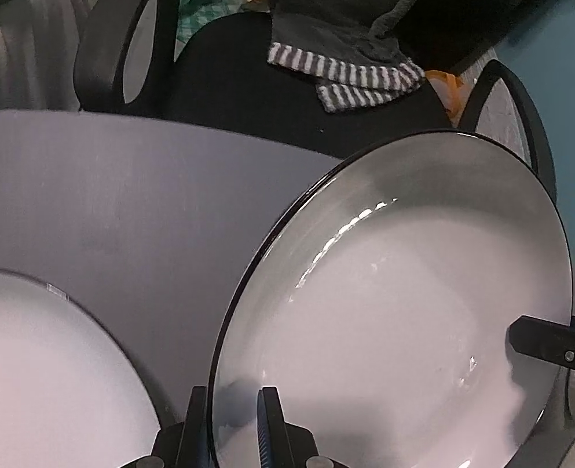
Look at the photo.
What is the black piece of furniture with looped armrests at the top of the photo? A chair.
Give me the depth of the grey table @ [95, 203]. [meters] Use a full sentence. From the viewpoint of this photo, the grey table @ [95, 203] is 0.165 metres away.
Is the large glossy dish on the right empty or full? Empty.
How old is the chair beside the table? The age of the chair cannot be determined from the photo.
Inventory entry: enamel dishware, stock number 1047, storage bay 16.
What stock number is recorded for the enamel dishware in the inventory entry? The recorded stock number is 1047.
